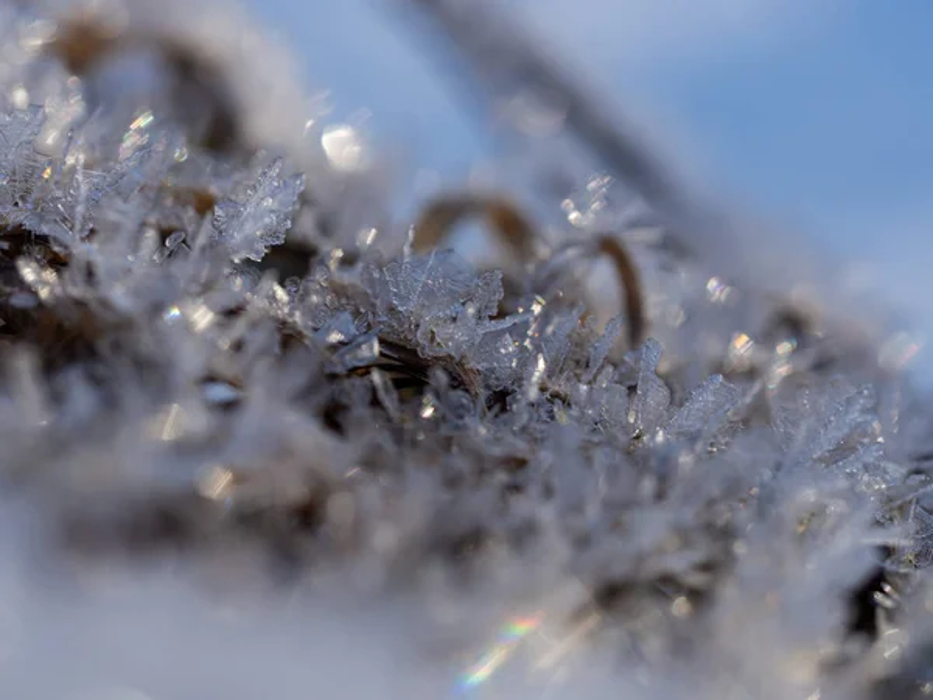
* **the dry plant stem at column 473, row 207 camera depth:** 5.8 centimeters.
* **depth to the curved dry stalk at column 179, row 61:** 6.7 centimeters.
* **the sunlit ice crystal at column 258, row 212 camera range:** 4.1 centimeters.
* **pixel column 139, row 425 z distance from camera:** 3.3 centimeters.
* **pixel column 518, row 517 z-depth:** 3.4 centimeters.
